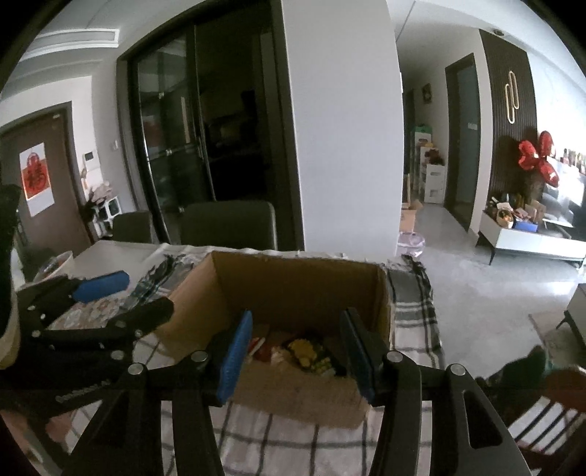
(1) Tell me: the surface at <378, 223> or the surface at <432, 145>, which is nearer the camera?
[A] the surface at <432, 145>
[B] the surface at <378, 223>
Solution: B
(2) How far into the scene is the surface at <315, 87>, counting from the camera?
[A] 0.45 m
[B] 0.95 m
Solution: B
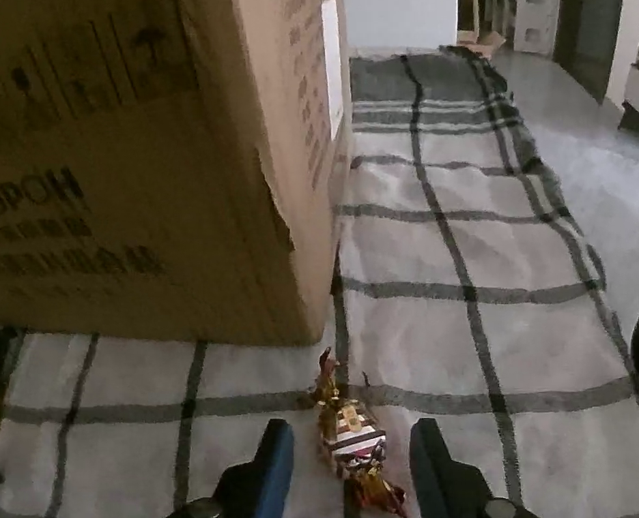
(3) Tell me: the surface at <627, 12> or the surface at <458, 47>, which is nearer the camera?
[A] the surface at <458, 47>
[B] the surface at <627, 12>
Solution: A
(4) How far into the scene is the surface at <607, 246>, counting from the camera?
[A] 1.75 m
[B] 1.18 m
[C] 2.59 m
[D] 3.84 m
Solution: B
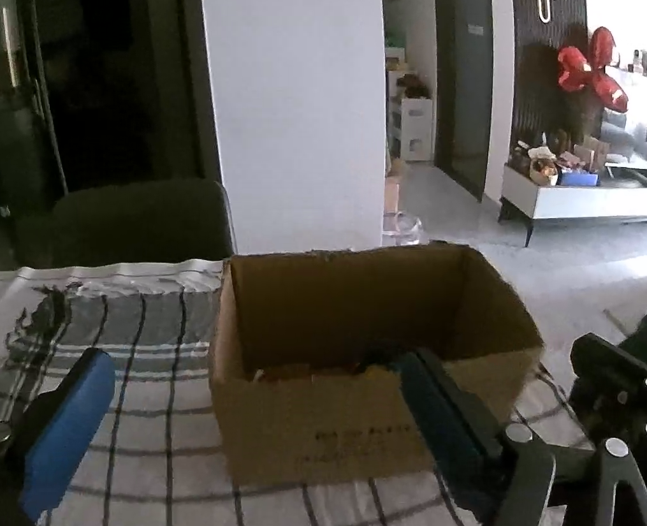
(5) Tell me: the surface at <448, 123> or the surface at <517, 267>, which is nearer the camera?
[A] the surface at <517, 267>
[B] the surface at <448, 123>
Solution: A
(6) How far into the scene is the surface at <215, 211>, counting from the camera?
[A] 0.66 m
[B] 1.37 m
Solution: A
